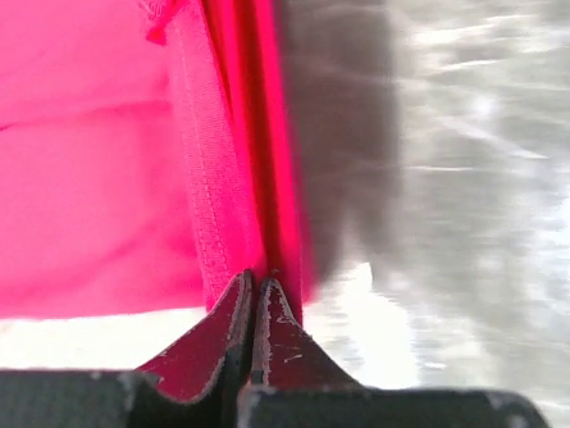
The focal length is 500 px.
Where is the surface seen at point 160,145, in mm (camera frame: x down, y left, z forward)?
(-35, 63, 255)

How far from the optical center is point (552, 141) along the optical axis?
0.646 ft

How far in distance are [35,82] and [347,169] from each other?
0.180 m

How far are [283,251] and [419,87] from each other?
10.5cm

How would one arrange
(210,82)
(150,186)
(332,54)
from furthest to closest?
(150,186), (332,54), (210,82)

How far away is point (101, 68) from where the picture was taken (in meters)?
0.261

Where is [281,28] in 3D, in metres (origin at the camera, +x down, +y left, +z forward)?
(-0.084, 0.002, 0.231)

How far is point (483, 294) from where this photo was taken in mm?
210

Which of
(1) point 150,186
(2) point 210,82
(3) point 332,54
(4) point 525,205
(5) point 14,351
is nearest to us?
(2) point 210,82

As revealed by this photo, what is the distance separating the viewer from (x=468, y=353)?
214 millimetres

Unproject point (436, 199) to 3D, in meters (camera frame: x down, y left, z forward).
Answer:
(-0.006, -0.064, 0.214)

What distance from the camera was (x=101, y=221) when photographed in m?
0.270

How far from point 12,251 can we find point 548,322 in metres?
0.285

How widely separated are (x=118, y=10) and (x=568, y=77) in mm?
209

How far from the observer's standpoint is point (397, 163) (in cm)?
21.8

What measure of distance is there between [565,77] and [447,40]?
0.047 m

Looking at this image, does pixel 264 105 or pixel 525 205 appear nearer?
pixel 264 105

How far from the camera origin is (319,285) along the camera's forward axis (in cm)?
23.5

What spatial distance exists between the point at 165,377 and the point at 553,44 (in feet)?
0.631

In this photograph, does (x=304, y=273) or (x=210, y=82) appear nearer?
(x=210, y=82)

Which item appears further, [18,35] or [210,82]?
[18,35]

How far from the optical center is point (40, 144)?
11.04 inches

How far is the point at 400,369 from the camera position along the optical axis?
0.737ft
